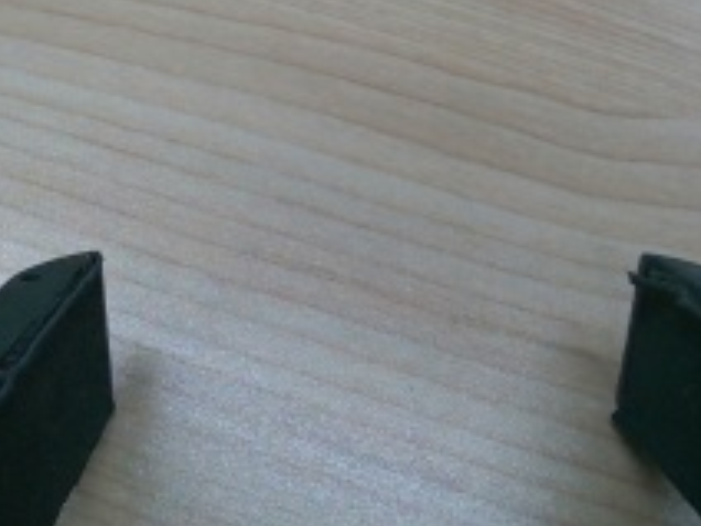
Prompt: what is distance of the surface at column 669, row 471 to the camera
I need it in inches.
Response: 3.3 in

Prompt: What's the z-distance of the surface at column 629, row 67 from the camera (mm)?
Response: 137 mm

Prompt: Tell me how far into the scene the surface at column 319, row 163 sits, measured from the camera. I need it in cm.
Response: 12.4 cm

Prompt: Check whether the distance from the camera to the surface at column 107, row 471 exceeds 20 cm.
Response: Nope

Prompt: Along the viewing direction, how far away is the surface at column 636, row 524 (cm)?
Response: 10.0 cm

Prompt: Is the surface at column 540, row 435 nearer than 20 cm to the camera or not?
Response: Yep

